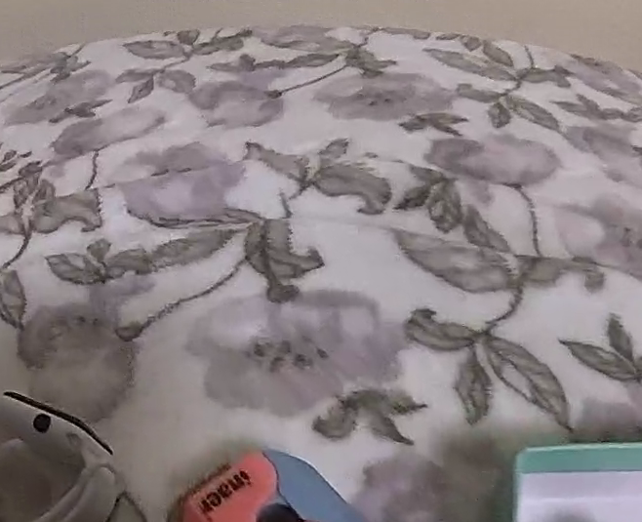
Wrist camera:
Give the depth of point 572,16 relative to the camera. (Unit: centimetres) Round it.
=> Approx. 38 cm.
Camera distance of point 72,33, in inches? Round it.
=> Approx. 17 in.
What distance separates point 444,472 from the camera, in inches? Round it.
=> Approx. 7 in.
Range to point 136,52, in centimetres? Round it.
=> Approx. 40 cm.
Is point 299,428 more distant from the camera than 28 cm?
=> No.
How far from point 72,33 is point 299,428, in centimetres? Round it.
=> Approx. 39 cm.
